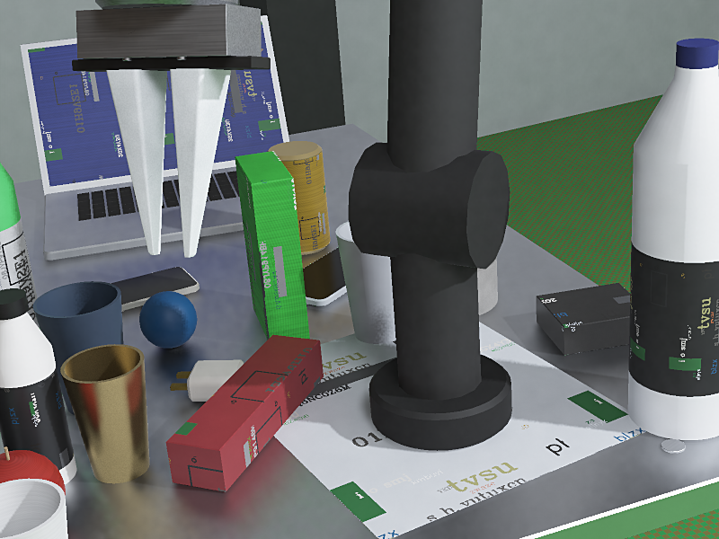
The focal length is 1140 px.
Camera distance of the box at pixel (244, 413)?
Approx. 92.4 cm.
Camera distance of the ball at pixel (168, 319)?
Approx. 110.2 cm.
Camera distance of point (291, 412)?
Approx. 99.4 cm.
